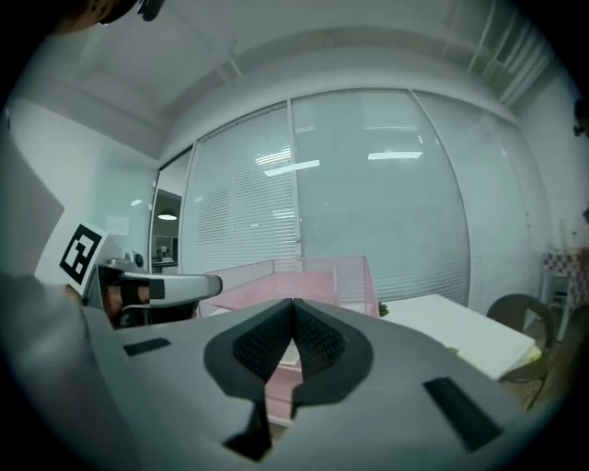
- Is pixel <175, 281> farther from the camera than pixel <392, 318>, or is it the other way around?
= pixel <392, 318>
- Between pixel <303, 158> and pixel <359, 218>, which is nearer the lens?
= pixel <359, 218>
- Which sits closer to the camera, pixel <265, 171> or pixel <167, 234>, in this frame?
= pixel <265, 171>
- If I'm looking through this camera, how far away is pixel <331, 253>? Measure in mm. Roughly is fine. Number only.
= 736
